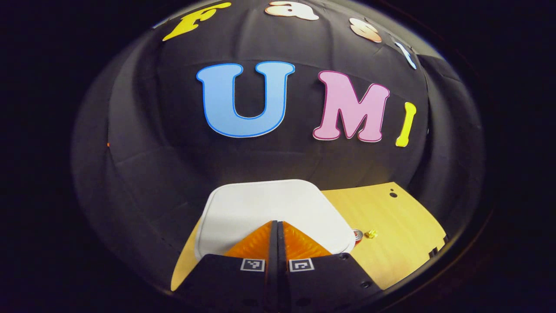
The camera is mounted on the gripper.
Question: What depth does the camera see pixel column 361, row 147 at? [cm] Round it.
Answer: I'd say 55 cm.

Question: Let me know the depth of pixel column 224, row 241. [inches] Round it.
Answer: 5 in or so.

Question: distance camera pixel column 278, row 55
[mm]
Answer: It's 338 mm away.

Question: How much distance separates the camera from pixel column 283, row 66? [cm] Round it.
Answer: Depth: 36 cm.

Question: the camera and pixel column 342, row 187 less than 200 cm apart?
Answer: Yep.

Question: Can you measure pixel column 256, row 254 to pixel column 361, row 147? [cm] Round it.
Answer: Roughly 63 cm.

